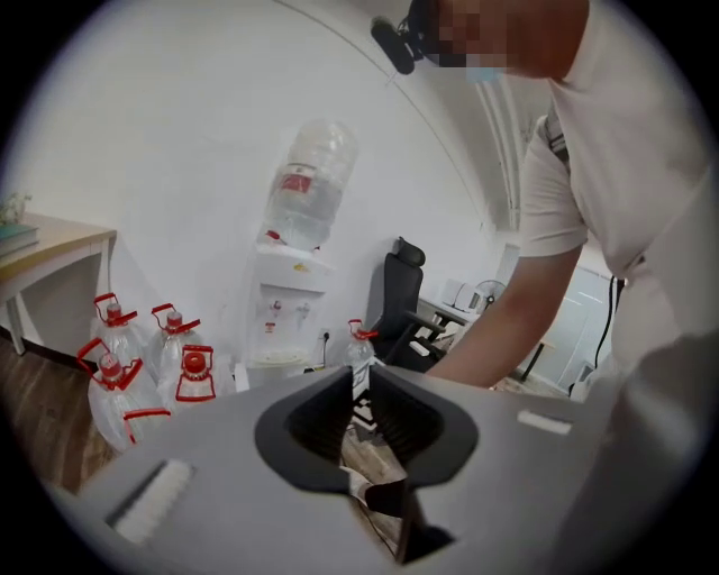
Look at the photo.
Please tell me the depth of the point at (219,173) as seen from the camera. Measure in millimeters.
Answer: 483
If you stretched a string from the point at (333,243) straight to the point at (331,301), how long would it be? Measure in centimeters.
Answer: 36
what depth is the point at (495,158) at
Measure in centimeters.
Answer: 175
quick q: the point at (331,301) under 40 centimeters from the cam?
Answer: no
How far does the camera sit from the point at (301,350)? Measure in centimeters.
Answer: 69
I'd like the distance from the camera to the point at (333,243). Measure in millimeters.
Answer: 919
